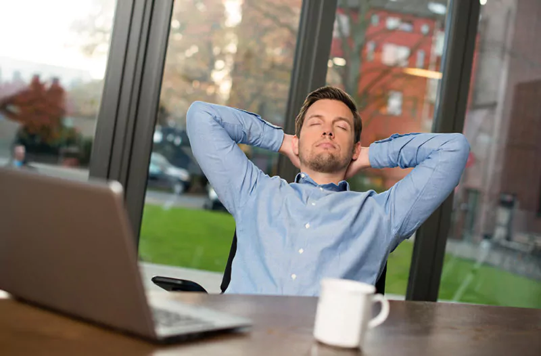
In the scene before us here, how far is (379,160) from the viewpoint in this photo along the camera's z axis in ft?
7.55

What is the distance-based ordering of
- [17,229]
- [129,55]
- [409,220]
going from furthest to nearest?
[129,55] > [409,220] > [17,229]

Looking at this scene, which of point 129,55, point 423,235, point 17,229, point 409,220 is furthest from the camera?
point 423,235

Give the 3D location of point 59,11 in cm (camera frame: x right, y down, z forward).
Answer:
(-99, -77, 272)

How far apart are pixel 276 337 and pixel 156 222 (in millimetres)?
2049

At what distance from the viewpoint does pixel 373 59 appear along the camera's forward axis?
316 cm

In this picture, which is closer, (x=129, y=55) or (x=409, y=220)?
(x=409, y=220)

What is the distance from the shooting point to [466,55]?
10.5ft

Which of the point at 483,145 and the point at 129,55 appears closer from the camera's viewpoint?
the point at 129,55

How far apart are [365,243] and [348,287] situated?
1.06 metres

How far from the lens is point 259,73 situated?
3.01 meters

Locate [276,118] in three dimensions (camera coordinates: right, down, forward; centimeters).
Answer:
(3, -31, 301)

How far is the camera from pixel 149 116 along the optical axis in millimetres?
2738

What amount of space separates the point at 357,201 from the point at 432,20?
1.61 metres

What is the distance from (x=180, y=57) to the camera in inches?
113

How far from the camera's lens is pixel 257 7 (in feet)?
9.76

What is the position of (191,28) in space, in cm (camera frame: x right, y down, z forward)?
(-39, -74, 288)

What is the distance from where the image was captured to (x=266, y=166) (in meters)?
3.03

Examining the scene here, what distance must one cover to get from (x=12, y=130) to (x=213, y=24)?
1.09 meters

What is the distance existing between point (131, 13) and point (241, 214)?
3.91 ft

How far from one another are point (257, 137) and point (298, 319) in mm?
1358

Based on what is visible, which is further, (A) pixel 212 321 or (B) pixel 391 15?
(B) pixel 391 15

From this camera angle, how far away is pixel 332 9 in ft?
9.80
